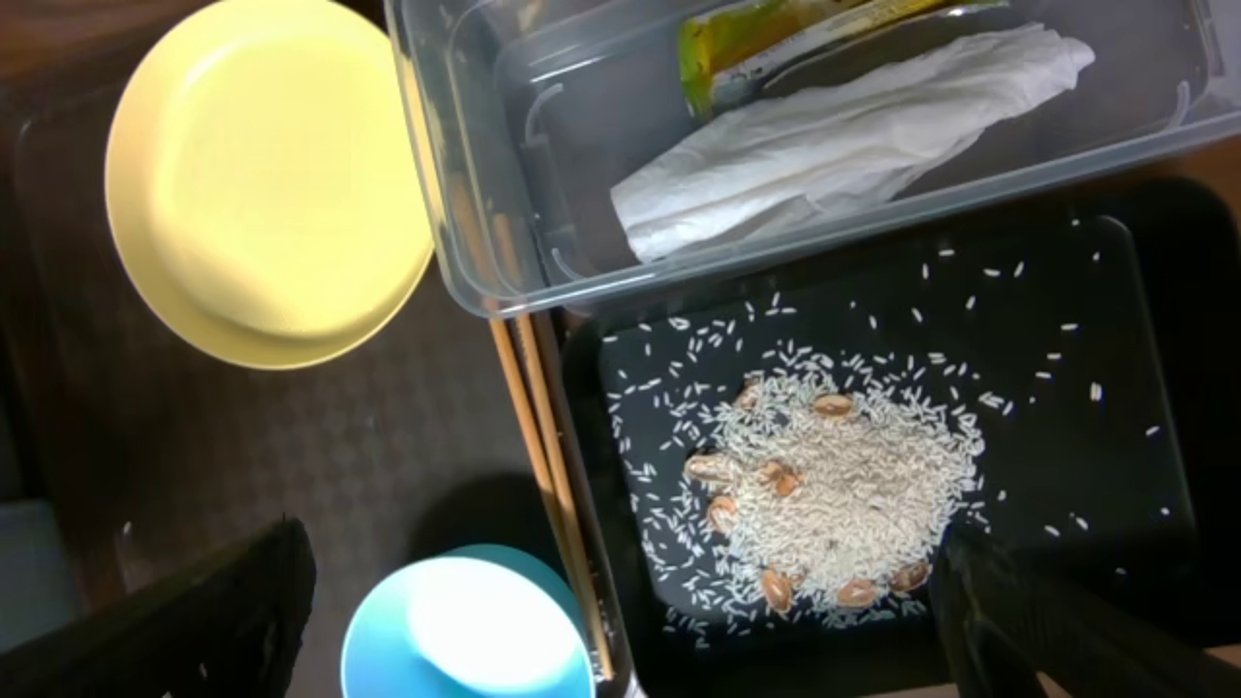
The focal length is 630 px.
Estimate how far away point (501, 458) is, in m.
0.324
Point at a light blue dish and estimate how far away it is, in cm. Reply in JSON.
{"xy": [468, 623], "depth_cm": 32.9}
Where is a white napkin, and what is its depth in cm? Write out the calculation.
Location: (803, 158)
Opposite edges: (619, 216), (1077, 73)
Span in the image = √((1077 − 619)² + (216 − 73)²) = 480 px
Actual span ≈ 19.3 cm
Depth = focal length × actual span / span in the image = 630 × 19.3 / 480 = 25.3 cm
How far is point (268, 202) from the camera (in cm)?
33.4
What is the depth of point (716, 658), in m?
0.312
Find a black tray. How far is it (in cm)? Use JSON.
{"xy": [1075, 462], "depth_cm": 28.4}
